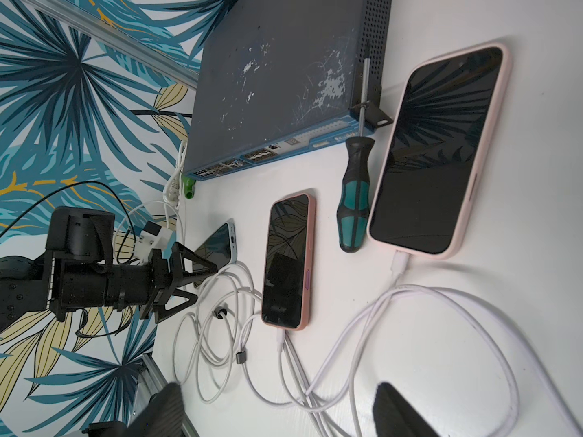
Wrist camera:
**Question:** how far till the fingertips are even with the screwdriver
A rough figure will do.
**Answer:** 7 inches in the pointing direction.

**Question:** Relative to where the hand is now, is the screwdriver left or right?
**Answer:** I'd say right.

